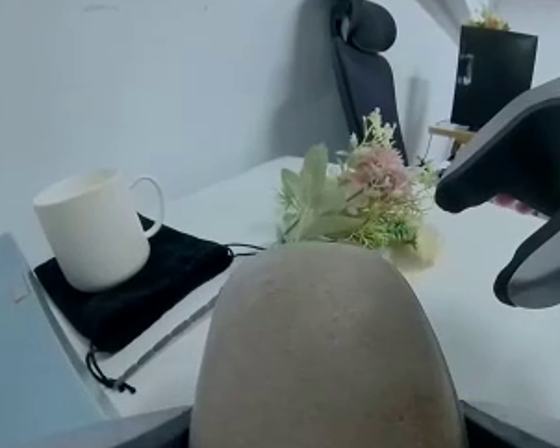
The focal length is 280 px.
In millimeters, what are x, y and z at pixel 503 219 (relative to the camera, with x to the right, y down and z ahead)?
(309, -17, 318)

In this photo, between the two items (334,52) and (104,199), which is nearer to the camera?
(104,199)

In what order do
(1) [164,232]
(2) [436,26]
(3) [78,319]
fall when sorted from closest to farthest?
(3) [78,319] < (1) [164,232] < (2) [436,26]

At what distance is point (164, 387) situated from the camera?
15.7 cm

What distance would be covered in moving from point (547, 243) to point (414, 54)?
1.321 m

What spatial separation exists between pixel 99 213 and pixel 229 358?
20.5 centimetres

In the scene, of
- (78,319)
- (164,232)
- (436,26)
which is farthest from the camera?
(436,26)

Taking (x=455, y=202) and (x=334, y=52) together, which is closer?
(x=455, y=202)

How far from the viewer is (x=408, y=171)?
24.5cm

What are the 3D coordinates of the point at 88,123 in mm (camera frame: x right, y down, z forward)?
(-252, -137, 339)

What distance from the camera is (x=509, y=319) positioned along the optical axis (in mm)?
170

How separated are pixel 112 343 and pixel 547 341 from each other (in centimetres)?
33.6

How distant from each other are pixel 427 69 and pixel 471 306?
142.5 centimetres

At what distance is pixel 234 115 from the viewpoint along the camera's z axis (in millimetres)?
528

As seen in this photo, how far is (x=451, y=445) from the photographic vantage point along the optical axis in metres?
0.049

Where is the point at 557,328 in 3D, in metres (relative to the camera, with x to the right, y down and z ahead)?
(0.226, 0.079, 0.150)

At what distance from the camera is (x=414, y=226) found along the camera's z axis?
0.820 ft

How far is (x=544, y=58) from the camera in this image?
1.594 meters

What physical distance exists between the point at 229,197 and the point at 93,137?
0.205 m

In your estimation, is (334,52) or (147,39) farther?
(334,52)

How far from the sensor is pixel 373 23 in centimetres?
61.2

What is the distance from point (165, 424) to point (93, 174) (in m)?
0.272

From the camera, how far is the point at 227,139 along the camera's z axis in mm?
526
